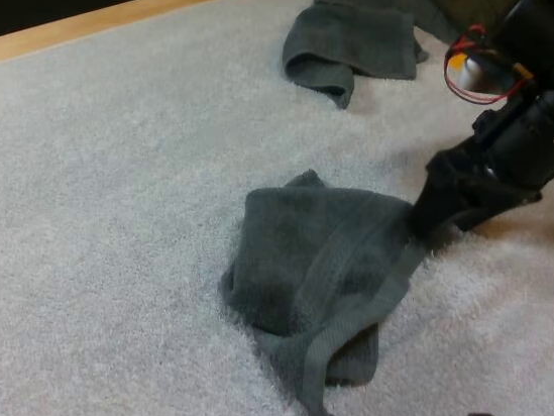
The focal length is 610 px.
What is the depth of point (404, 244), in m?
0.459
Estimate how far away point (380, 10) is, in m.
0.655
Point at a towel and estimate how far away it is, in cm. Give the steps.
Position in the image: (328, 256)
Edge pixels: (234, 262), (378, 324)
Span in the image = √((378 − 234)² + (324 − 262)²) = 157 px
Real span ≈ 10.9 cm
Distance from the camera = focal length × real span / span in the image = 610 × 10.9 / 157 = 42.4 cm
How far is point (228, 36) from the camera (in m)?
0.613
